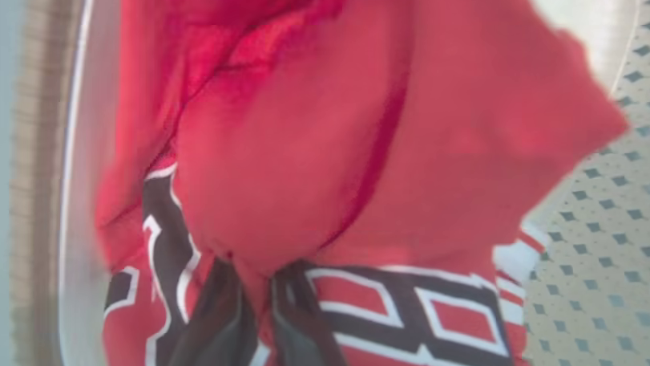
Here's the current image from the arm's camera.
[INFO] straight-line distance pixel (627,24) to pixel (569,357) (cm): 15.7
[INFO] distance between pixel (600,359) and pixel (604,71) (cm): 13.7
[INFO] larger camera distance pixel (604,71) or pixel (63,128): pixel (604,71)
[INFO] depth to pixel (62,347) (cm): 11.8
